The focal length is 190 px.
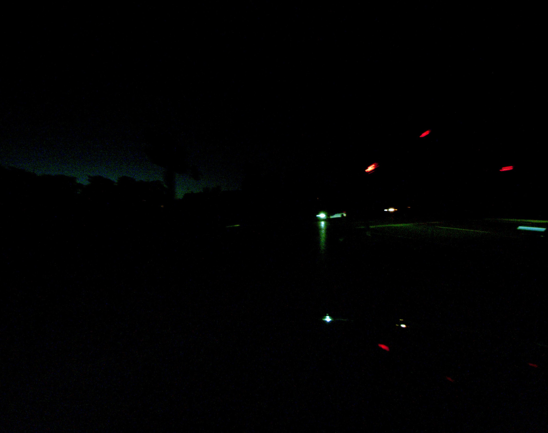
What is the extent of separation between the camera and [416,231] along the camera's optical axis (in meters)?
11.9

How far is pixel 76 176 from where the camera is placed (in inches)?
1624

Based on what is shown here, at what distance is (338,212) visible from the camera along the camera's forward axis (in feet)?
88.0

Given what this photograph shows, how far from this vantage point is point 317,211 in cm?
4044

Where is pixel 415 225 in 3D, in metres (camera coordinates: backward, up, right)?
(-14.36, -0.53, 10.51)

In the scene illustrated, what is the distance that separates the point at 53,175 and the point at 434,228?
63.5 m

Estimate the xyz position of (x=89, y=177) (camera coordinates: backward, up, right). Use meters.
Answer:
(-37.53, 8.08, -36.23)

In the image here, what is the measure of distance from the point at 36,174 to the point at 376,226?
211 feet

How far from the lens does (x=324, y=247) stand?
8.83 meters

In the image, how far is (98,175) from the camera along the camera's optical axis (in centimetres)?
4042

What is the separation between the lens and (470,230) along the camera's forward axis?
10884 mm

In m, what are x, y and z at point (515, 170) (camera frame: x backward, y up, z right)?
(-12.96, 3.25, 16.23)

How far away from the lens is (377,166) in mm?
47843

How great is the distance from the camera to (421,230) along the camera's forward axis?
1223 centimetres
